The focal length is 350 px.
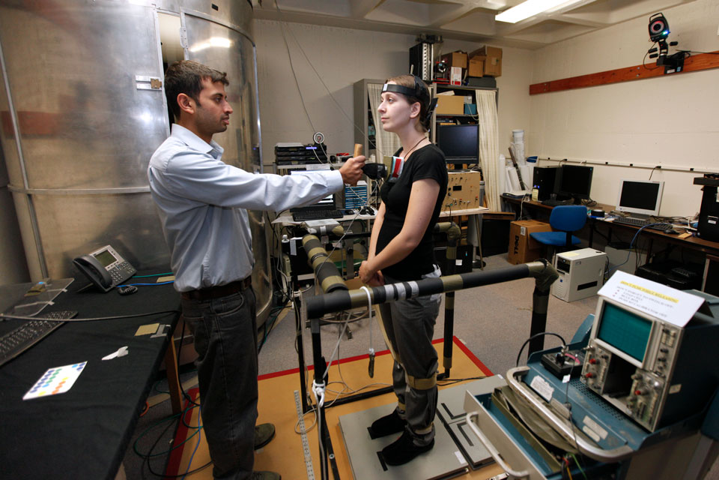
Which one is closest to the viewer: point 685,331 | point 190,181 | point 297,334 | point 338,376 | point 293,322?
point 685,331

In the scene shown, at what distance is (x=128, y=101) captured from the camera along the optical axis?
79.7 inches

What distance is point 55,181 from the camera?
80.4 inches

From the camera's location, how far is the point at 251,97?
9.14 feet

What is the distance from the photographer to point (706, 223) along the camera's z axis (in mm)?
2893

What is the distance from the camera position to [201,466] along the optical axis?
1730 mm

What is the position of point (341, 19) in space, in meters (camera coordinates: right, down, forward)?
(-0.21, -2.50, 3.94)

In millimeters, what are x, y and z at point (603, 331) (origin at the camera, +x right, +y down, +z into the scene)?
(688, 257, 980)

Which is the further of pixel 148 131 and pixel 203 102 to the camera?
pixel 148 131

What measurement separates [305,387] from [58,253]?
5.67 feet

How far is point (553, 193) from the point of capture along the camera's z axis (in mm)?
4586

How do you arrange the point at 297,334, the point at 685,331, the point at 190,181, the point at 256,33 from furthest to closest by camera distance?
the point at 256,33, the point at 297,334, the point at 190,181, the point at 685,331

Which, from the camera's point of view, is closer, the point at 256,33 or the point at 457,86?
the point at 256,33

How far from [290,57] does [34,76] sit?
2.66m

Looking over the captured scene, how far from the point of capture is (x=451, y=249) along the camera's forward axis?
232cm

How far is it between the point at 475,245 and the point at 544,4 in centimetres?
269

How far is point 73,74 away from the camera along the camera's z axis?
1915 millimetres

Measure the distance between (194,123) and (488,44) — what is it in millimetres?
5101

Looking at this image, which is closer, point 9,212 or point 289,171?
point 9,212

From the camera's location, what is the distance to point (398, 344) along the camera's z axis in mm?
1461

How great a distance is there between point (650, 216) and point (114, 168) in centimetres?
485

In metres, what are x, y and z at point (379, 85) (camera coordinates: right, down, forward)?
(0.24, -1.84, 4.14)

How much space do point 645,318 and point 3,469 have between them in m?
1.54
